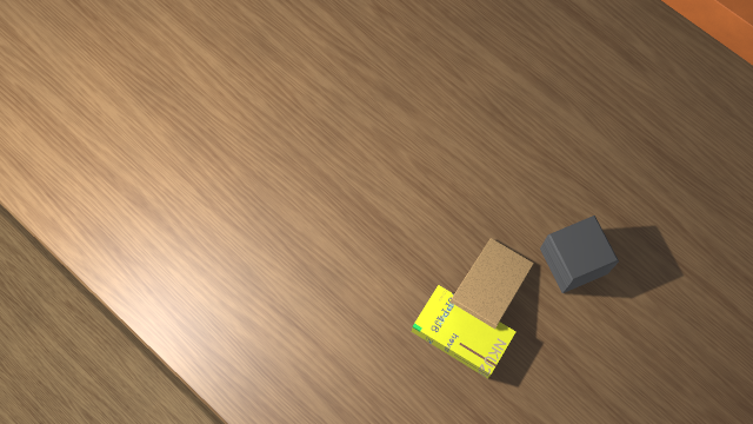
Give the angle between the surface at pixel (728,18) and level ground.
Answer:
89°
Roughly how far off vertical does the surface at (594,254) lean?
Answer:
90°
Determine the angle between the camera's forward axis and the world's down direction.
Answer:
18°
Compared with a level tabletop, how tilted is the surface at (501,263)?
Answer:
20°
